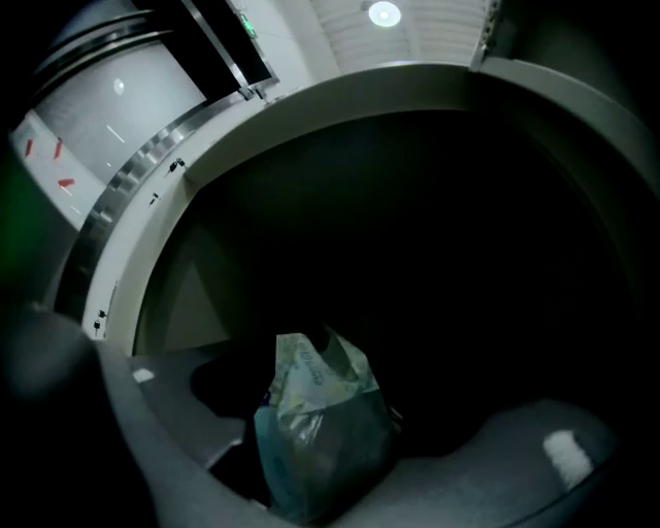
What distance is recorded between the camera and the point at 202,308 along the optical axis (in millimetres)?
140

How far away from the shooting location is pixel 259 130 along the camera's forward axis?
8.3cm

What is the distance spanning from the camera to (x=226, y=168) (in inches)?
4.24

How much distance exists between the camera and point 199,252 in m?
0.140

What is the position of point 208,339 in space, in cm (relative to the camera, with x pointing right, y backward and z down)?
(-14.0, -14.0, 8.9)

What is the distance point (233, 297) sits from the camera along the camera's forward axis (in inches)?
6.95

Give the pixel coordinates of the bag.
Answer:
[319,423]

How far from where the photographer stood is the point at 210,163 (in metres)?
0.106

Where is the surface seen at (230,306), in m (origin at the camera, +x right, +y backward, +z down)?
(-0.126, -0.172, 0.056)

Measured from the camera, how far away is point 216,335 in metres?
0.150

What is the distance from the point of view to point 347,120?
2.81 inches
